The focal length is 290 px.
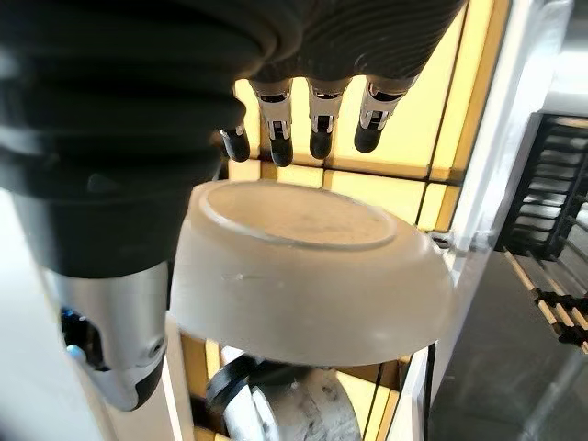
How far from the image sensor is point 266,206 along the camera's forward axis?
16.3 cm

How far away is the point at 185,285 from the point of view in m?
0.118

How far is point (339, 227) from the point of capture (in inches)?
5.49

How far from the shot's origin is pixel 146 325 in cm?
6.8

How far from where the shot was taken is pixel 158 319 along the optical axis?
0.072 meters

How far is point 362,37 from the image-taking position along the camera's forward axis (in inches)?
2.78

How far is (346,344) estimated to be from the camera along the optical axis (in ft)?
0.347

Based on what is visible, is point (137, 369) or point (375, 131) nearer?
point (137, 369)

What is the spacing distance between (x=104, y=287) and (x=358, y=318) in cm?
8.3

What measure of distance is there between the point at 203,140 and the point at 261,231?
67 mm

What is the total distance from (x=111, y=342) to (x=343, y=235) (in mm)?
94

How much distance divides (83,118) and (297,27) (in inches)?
1.61

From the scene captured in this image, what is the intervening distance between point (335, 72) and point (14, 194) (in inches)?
3.20

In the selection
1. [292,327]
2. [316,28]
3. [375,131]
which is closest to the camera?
[316,28]

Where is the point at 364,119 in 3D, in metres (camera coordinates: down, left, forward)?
(-0.055, -0.041, 0.141)

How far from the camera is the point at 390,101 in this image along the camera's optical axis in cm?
11.9

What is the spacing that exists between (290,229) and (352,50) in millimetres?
71

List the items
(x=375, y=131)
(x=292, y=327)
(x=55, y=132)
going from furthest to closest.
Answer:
(x=375, y=131)
(x=292, y=327)
(x=55, y=132)

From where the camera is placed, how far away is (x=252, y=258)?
0.114m

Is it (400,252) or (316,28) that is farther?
(400,252)

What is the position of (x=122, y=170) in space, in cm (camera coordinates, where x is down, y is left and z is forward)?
(-1.0, 2.4, 4.6)

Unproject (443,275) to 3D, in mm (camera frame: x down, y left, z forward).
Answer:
(19, -76, 136)
